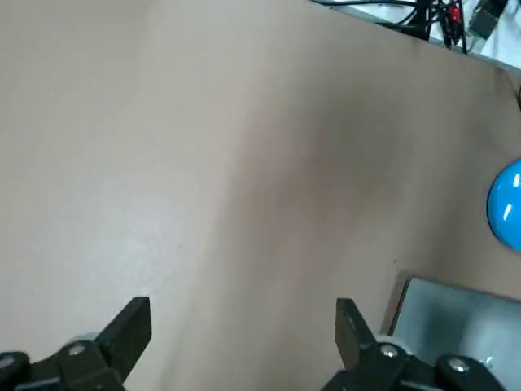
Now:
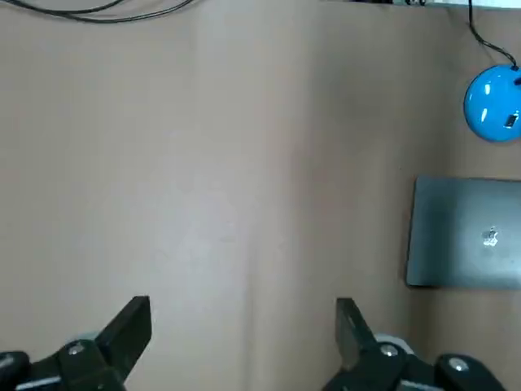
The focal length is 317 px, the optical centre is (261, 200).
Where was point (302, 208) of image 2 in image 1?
[252, 289]
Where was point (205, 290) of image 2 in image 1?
hidden
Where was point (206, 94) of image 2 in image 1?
[147, 103]
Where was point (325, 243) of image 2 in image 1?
[273, 343]
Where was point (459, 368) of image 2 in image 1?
on the gripper
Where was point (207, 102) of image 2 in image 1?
[146, 115]
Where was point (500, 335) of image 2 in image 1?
out of view
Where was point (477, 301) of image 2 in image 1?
out of view
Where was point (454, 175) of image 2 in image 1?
[458, 282]
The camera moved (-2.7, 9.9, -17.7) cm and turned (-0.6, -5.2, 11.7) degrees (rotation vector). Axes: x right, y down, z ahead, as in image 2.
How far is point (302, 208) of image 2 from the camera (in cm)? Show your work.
In image 1: (252, 289)
Lens distortion: small
With the camera's turn undone = (252, 289) rotated by (0.6, 5.2, -11.7) degrees = (299, 283)
Parallax in y = 283 − 208 = 75 px
Pixels from centre = 283 − 200 = 83 px
Depth = (focal length × move down − pixels from centre × move ahead) / parallax = (317 × 9.9 − 83 × (-17.7)) / 75 = (3138.3 − (-1469.1)) / 75 = 4607.4 / 75 = 61.4 cm
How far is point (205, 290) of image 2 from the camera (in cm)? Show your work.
In image 1: hidden, so can't triangulate
Depth by eye ≈ 61.7 cm
